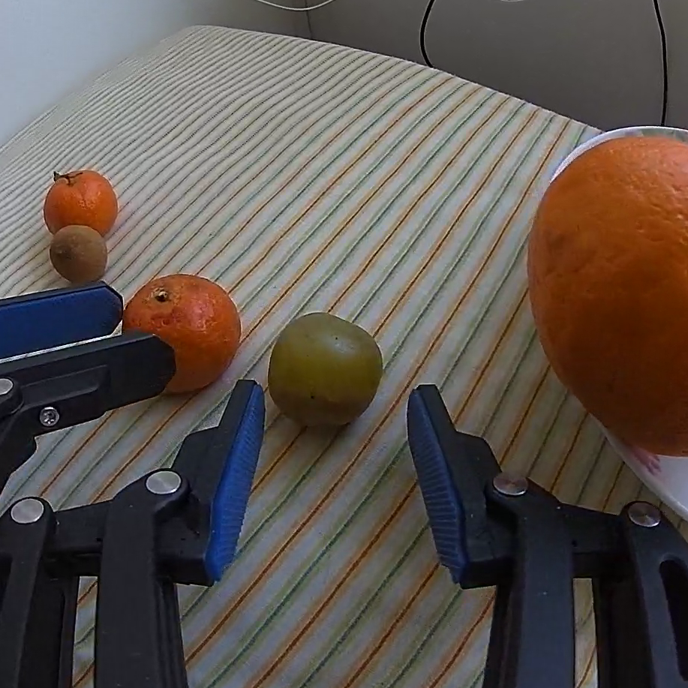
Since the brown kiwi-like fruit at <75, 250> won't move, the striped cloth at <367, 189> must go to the left in the image to meet it.
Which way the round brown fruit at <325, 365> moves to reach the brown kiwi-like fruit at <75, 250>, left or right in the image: left.
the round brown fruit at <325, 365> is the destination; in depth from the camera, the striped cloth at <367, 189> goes closer
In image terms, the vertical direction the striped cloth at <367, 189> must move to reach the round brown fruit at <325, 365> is down.
